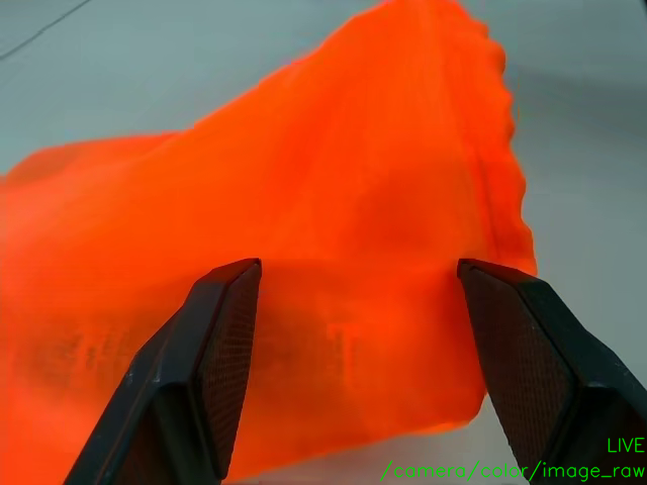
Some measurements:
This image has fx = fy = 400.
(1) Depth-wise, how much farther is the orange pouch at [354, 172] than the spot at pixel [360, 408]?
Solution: Depth difference is 0.8 inches.
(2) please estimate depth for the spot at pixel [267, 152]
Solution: 4.9 inches or so.
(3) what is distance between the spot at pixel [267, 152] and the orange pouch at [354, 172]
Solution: approx 1.2 inches
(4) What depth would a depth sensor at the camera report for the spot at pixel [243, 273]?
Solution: The camera is 3.4 inches from the spot at pixel [243, 273].
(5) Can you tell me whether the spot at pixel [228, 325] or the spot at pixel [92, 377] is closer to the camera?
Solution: The spot at pixel [228, 325] is closest.
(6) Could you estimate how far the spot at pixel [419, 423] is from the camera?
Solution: It's roughly 3.7 inches from the lens.
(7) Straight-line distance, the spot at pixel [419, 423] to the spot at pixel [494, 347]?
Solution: Roughly 1.1 inches.
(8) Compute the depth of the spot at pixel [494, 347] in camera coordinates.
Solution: Roughly 3.3 inches.
